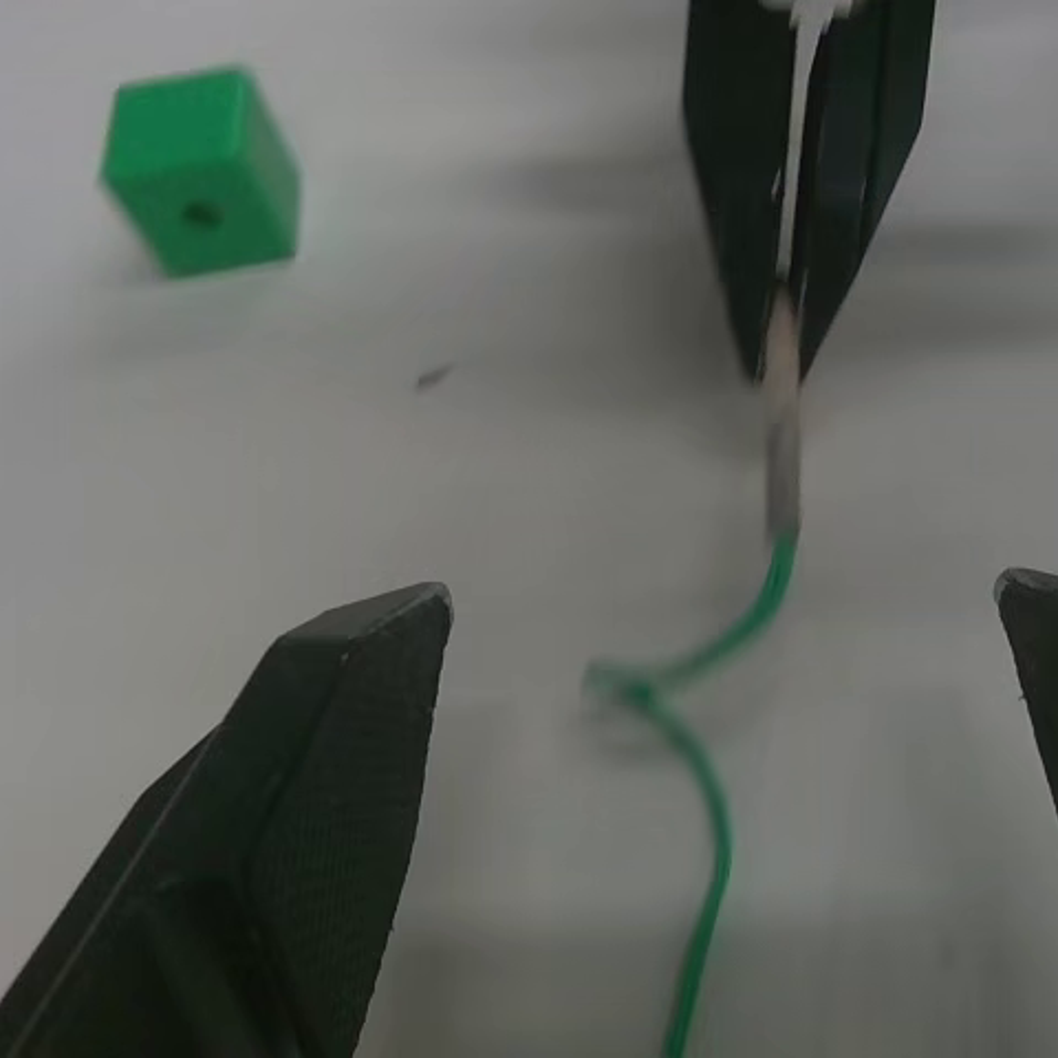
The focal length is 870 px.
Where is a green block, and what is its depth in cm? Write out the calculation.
Pixel: (199, 170)
Opposite edges: (184, 77), (215, 270)
Apparent size = √((215 - 184)² + (270 - 77)²) = 195 px
Real size ≈ 3.8 cm
Distance = focal length · real size / apparent size = 870 · 3.8 / 195 = 17.0 cm
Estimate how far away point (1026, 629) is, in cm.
9.6
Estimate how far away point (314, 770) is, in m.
0.064
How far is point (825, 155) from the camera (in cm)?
12.6
